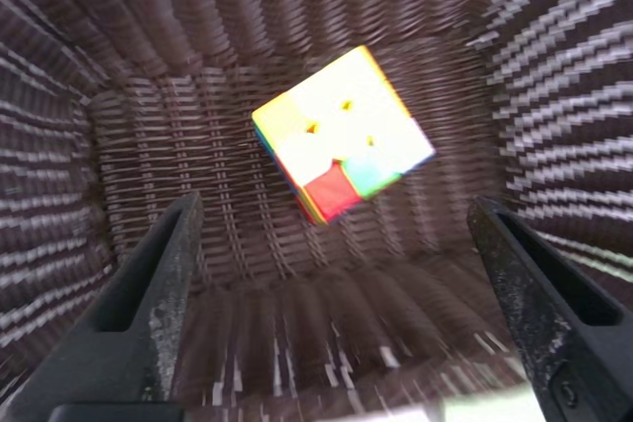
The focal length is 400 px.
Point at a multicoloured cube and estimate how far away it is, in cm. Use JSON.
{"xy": [342, 134], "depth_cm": 18.0}
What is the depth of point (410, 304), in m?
0.203
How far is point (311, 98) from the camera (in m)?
0.181
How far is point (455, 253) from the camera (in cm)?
24.4
